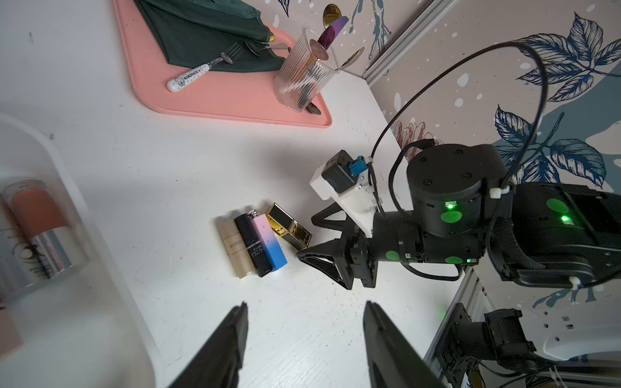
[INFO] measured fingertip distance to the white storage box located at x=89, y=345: 0.19 meters
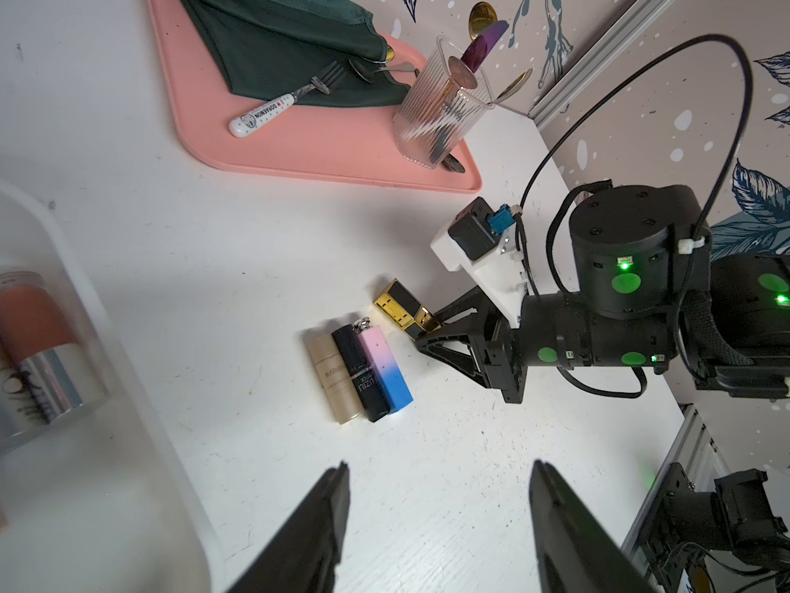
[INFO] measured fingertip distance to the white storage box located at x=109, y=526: 0.19 meters
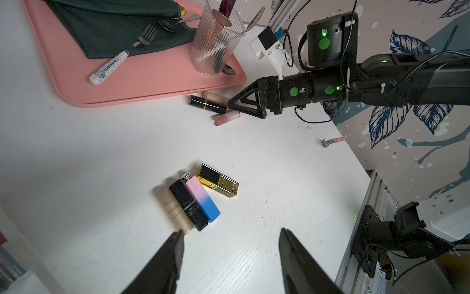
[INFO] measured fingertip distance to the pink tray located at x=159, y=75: 0.32 meters
